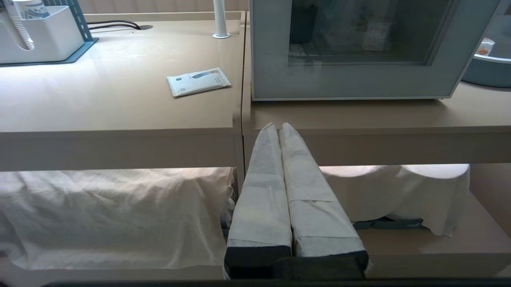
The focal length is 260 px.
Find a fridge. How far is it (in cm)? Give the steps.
Pixel: (351, 84)
Endpoints: (252, 50), (476, 50)
Apparent size = 476 − 252 = 224 px
Real size ≈ 37.2 cm
Depth = focal length × real size ÷ apparent size = 260 × 37.2 ÷ 224 = 43.2 cm
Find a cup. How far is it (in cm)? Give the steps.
Pixel: (375, 32)
Endpoints: (373, 50), (379, 21)
Apparent size = √((379 − 373)² + (50 − 21)²) = 30 px
Real size ≈ 4.5 cm
Depth = focal length × real size ÷ apparent size = 260 × 4.5 ÷ 30 = 39.0 cm
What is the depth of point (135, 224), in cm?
76.3
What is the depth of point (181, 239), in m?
0.768
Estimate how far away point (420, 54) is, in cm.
44.0
